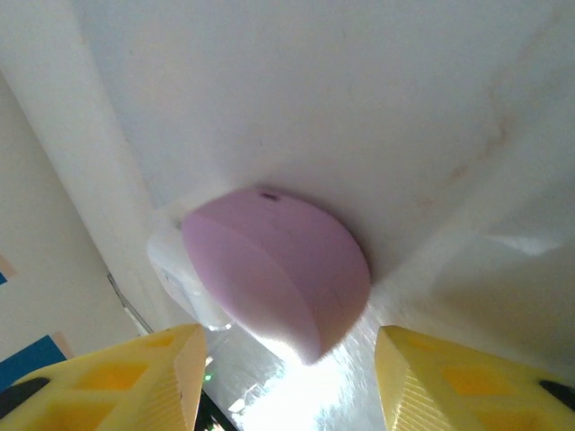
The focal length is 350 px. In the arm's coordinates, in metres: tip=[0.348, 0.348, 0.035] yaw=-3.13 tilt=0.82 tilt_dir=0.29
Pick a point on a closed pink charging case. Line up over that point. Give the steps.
Closed pink charging case: pixel (278, 269)
Where the gripper would land: (290, 341)
Offset right in the picture ≈ -0.002 m
Offset up in the picture ≈ 0.029 m
Picture right, in the arm's axes = (cos(yaw), sin(yaw)) = (cos(-3.13), sin(-3.13)) = (-1.000, -0.012)
Picture up, in the arm's axes = (-sin(yaw), cos(yaw)) = (0.012, -1.000)
Move = offset right × picture right + offset up × picture up = -0.002 × (-1.000, -0.012) + 0.029 × (0.012, -1.000) = (0.002, -0.029) m
Target = tip + move = (0.348, 0.348) + (0.002, -0.029) = (0.350, 0.319) m
Length of the move = √(0.002² + (-0.029)²) = 0.029 m
Lined up to begin with (within 0.02 m)? 0.029 ≥ 0.02, so no
